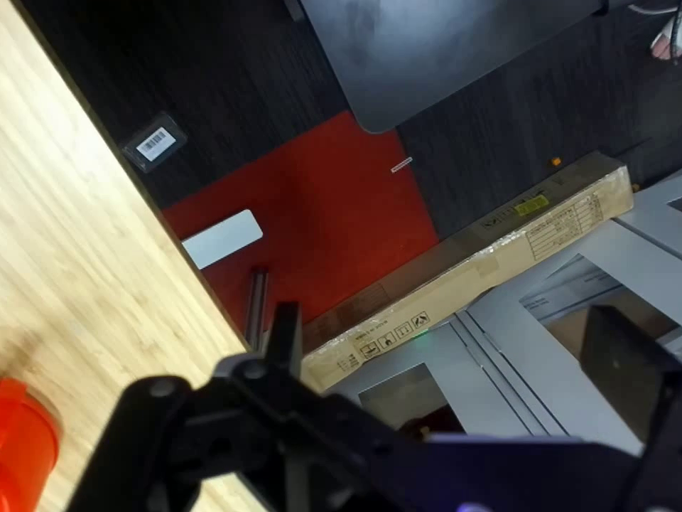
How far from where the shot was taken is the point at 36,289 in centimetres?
32.9

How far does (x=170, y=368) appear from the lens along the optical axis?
0.381 metres

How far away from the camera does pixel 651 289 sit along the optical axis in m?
1.182

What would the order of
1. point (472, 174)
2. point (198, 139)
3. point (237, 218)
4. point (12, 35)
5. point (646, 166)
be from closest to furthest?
point (12, 35), point (198, 139), point (237, 218), point (472, 174), point (646, 166)

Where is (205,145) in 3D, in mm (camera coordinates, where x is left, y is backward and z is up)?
(306, -1187, 250)

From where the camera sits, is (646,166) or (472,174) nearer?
(472,174)

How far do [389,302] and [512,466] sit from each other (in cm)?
127.5

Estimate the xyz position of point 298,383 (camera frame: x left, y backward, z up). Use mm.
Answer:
(9, -113, -28)

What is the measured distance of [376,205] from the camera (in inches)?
53.68

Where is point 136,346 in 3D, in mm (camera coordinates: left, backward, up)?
(143, -366, -63)

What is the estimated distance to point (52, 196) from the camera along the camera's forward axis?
307mm

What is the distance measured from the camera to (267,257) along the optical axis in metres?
1.358

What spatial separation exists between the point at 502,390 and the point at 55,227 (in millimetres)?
1056

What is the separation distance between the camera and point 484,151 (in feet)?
4.478

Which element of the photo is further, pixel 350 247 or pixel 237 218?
pixel 350 247

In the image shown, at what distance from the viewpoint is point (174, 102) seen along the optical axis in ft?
3.699

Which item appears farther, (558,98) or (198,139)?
(558,98)

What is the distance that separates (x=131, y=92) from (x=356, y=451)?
1167 millimetres

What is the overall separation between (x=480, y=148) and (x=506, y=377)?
58.3cm

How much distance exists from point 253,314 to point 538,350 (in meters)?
0.658

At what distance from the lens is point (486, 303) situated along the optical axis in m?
1.384

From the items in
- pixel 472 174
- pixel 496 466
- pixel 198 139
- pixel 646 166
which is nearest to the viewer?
pixel 496 466

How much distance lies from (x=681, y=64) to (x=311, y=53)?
1.006 m
